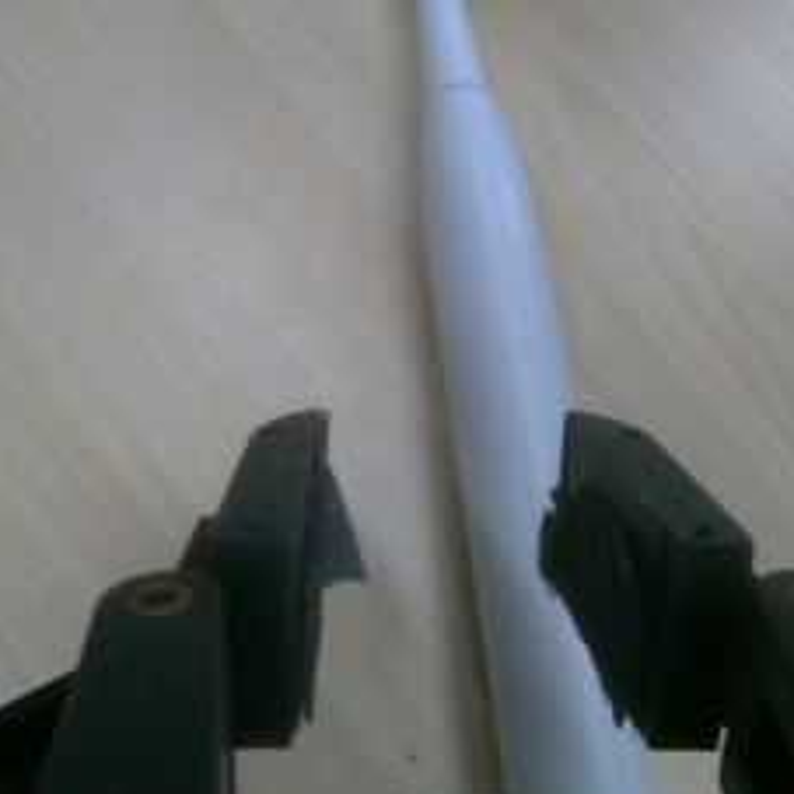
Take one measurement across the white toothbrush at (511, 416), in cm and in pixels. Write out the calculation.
Physical size ≈ 2.5 cm
Edges: (454, 426), (571, 407)
Size in the image = sqrt((571 - 454)^2 + (426 - 407)^2) = 119 px
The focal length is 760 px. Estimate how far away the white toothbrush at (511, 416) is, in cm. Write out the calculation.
Distance from the camera = focal length * physical size / size in the image = 760 * 2.5 / 119 = 16.0 cm
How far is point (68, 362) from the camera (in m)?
0.157
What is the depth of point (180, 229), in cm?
16.9
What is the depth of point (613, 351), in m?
0.181
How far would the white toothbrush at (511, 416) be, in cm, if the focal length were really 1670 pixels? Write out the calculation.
Distance from the camera = focal length * physical size / size in the image = 1670 * 2.5 / 119 = 35.1 cm
